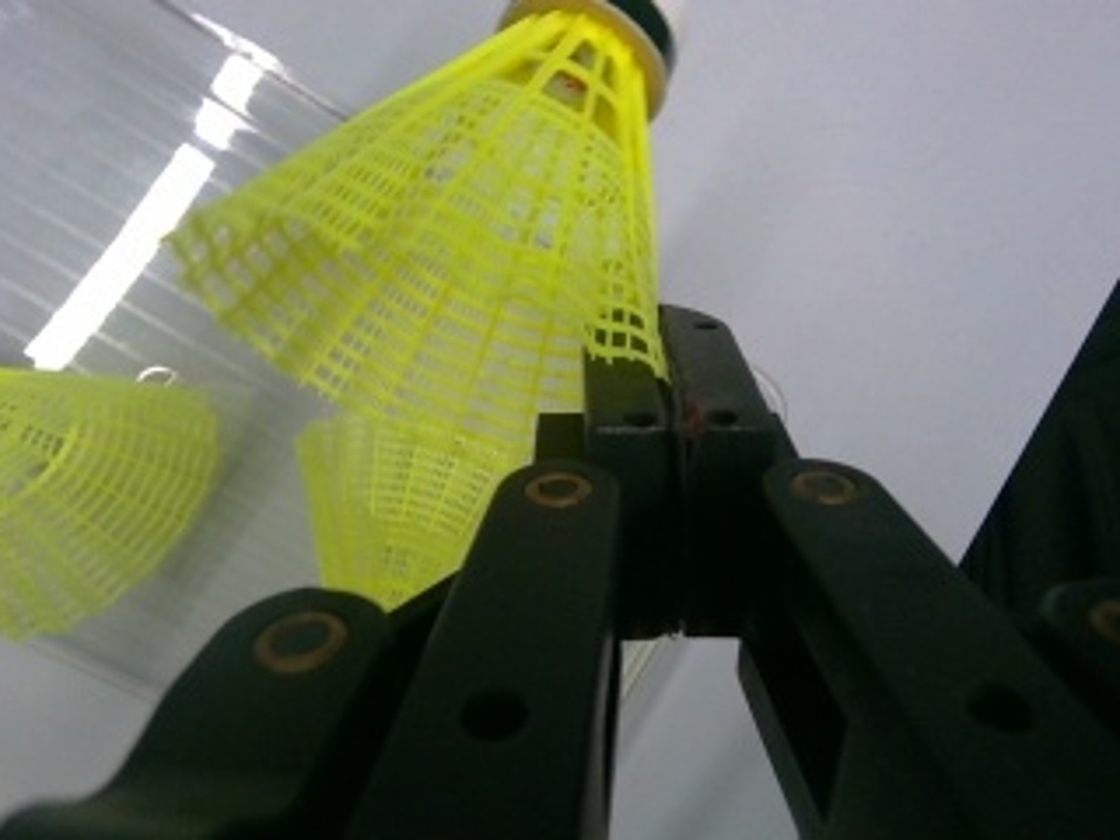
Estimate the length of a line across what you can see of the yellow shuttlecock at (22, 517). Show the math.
Actual span ≈ 6.1 cm
Edges: (2, 630), (49, 372)
Span in pixels = √((49 − 2)² + (630 − 372)²) = 262 px
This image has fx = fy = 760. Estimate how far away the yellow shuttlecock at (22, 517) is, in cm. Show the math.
Depth = focal length × actual span / span in pixels = 760 × 6.1 / 262 = 17.7 cm
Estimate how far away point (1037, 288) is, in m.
0.255
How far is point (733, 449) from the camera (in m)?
0.086
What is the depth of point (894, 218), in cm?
24.4
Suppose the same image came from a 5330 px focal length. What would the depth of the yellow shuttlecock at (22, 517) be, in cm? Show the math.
Depth = focal length × actual span / span in pixels = 5330 × 6.1 / 262 = 124.1 cm
